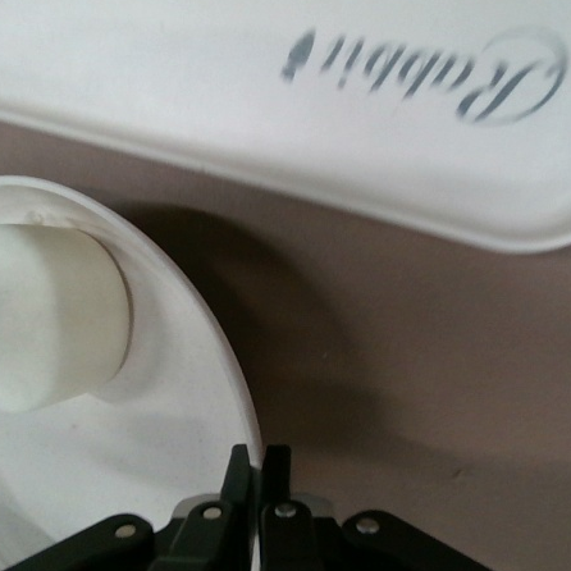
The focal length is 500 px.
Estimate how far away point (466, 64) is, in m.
0.15
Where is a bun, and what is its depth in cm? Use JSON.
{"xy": [48, 320], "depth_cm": 15.3}
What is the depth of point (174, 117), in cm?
18.6
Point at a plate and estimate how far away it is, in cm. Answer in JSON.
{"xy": [74, 494], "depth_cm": 20.8}
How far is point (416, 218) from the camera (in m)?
0.16
